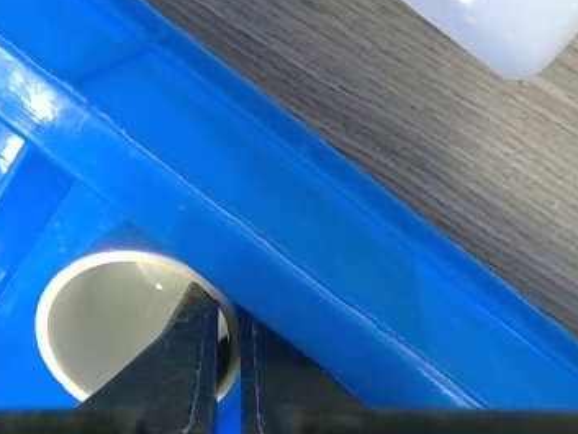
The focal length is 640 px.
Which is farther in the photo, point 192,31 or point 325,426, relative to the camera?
point 192,31

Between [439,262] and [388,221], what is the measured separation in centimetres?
1.7

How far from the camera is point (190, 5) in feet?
0.526

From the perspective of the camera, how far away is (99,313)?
5.86 inches

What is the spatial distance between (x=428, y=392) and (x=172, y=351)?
39mm

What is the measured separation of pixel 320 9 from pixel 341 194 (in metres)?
0.046

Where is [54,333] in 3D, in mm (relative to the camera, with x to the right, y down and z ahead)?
(-51, 25, 136)

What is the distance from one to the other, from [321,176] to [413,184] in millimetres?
31

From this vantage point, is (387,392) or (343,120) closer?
(387,392)

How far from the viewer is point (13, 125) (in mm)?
86

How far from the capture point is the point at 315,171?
0.153 metres

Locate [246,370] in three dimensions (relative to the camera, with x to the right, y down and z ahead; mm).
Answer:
(-7, 23, 96)

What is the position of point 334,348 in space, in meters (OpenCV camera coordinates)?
(0.007, 0.019, 0.093)

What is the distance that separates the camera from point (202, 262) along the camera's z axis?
0.296 feet

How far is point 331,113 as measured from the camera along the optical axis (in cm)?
16.7

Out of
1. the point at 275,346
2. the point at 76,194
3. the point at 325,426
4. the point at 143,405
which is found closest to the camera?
the point at 325,426

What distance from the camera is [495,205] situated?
0.173 m

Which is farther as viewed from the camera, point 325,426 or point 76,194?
point 76,194

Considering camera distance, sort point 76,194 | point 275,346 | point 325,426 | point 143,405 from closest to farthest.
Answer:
1. point 325,426
2. point 143,405
3. point 275,346
4. point 76,194

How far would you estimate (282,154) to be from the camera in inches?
5.70

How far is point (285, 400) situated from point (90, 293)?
0.079 m

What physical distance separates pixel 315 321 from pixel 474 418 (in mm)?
59

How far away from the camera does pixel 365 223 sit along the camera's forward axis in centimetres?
14.7
